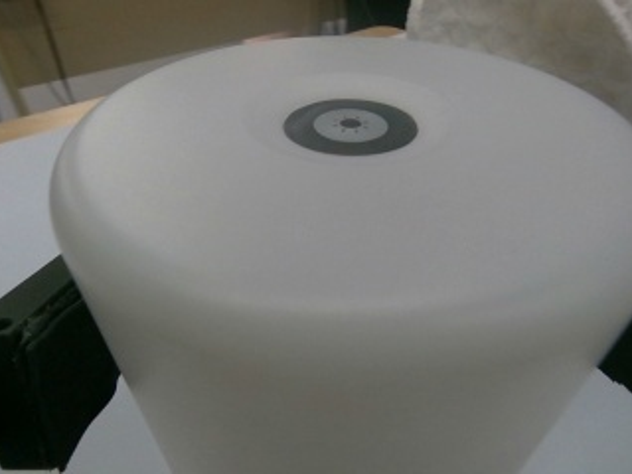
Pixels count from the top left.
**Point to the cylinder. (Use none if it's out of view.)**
[356, 277]

